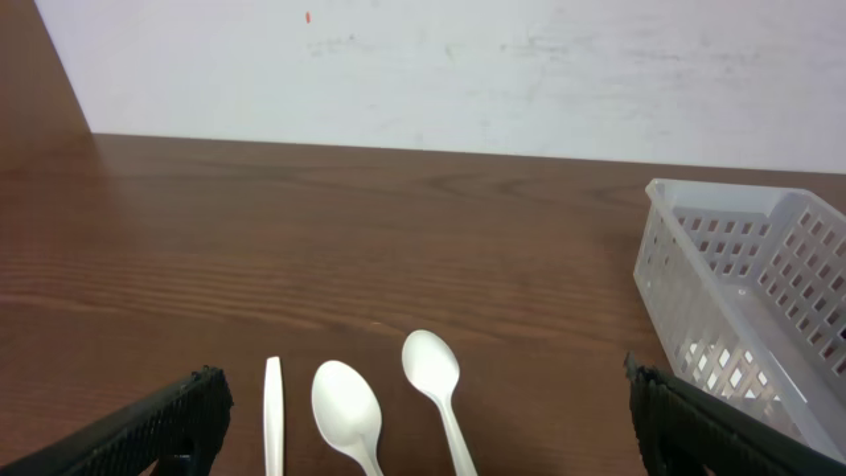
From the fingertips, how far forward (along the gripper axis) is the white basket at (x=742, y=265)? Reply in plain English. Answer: The remaining forward travel before the fingers are even with the white basket at (x=742, y=265) is 23.7 centimetres.
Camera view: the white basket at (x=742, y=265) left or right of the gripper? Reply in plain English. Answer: Relative to the end effector, the white basket at (x=742, y=265) falls on the right.
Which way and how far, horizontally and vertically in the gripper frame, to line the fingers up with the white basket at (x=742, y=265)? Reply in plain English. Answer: Aligning the claw with the white basket at (x=742, y=265) in the gripper's own frame takes 26.3 centimetres to the right and 10.3 centimetres down.
